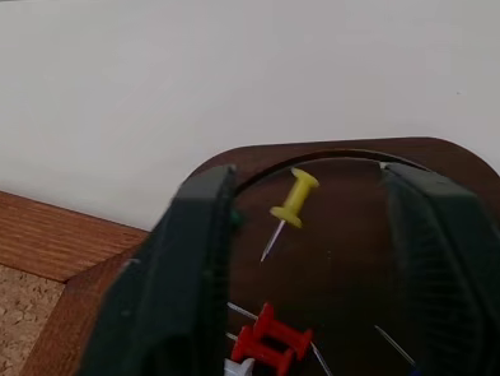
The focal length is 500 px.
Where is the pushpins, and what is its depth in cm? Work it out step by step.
Pixel: (280, 330)
Opposite edges: (241, 307), (307, 348)
Size in the image = √((307 − 241)² + (348 − 307)²) = 78 px
Real size ≈ 2.2 cm
Distance from the camera = focal length × real size ÷ size in the image = 500 × 2.2 ÷ 78 = 14.1 cm
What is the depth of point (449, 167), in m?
0.17
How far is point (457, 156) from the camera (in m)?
0.17
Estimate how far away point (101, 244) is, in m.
0.16
